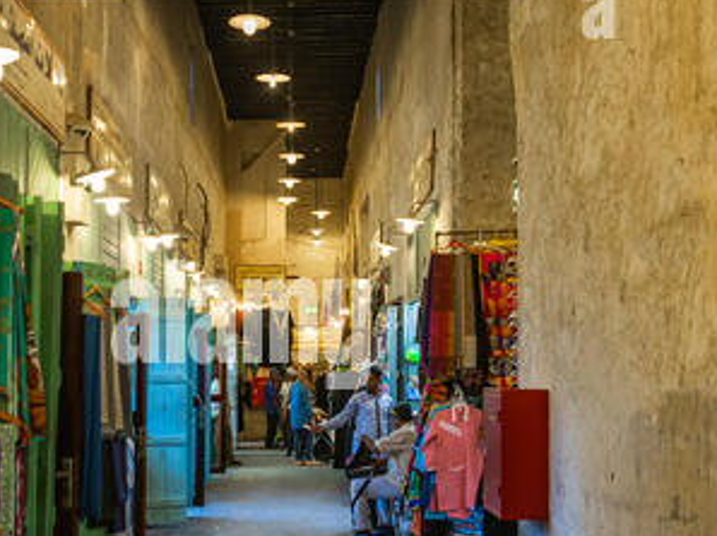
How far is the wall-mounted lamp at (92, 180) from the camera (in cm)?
668.9
